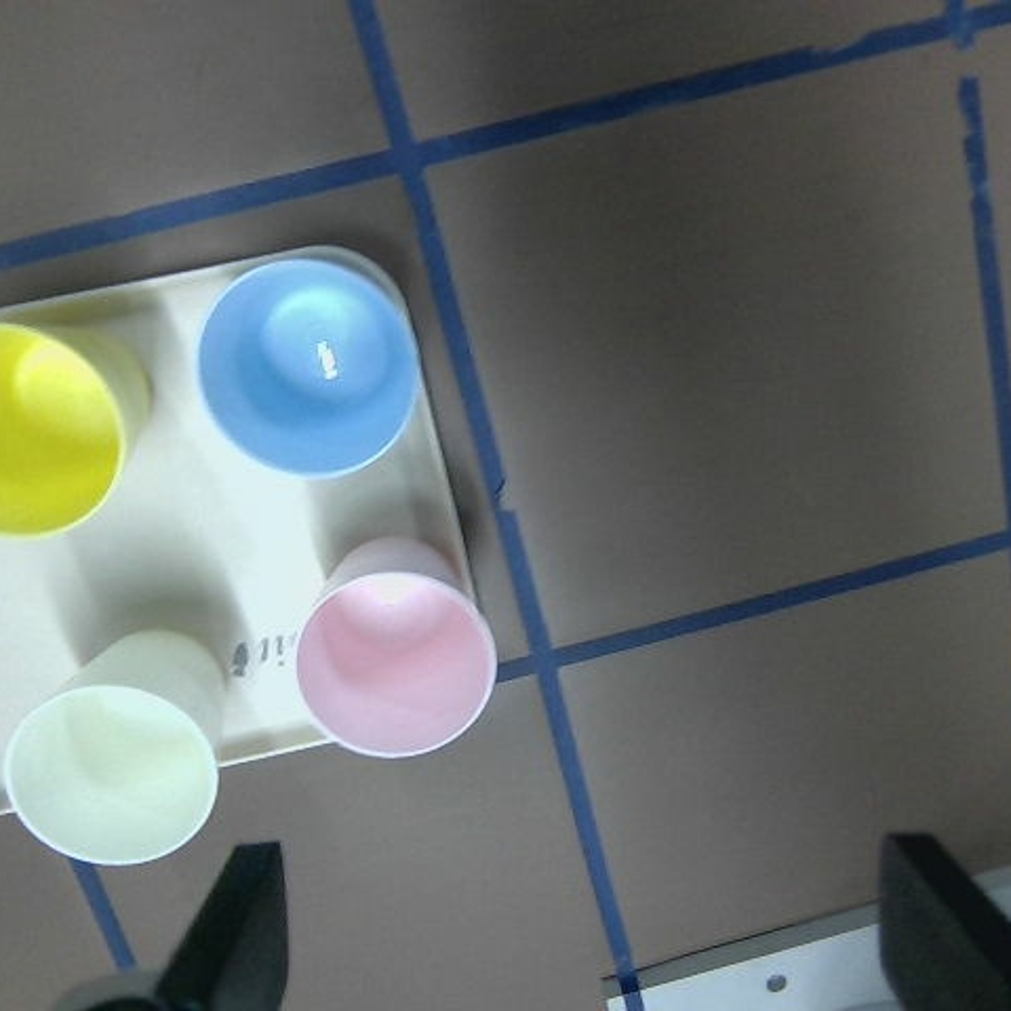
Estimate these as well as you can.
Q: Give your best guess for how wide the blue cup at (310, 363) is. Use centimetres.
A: around 7.5 centimetres
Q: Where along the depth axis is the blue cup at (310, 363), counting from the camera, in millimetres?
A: around 382 millimetres
